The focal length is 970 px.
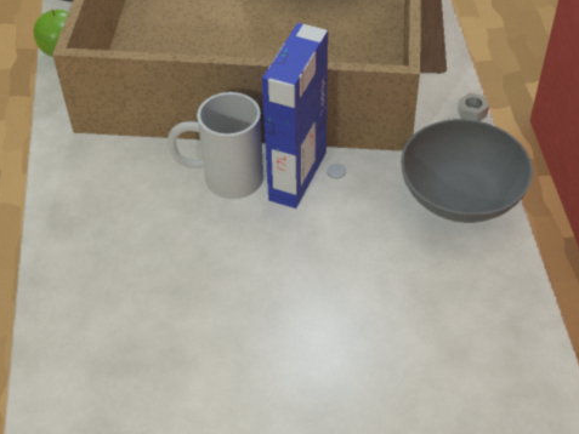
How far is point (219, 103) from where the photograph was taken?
1.053 m

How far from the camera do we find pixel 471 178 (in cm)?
109.0

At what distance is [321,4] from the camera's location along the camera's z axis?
4.260ft

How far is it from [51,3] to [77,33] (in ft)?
0.785

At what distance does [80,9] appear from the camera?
1.112m

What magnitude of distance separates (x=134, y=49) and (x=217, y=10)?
0.130 m

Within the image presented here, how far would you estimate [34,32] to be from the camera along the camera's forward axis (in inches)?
47.69

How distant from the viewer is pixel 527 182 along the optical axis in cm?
103.3

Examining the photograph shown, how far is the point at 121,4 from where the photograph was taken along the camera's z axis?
129.3cm

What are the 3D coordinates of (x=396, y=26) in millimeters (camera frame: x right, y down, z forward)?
(141, -252, 1267)

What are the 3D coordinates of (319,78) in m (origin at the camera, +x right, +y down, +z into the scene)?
(0.032, -0.145, 1.007)

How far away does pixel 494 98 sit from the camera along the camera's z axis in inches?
84.83

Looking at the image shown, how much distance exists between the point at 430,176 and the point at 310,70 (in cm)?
21.3
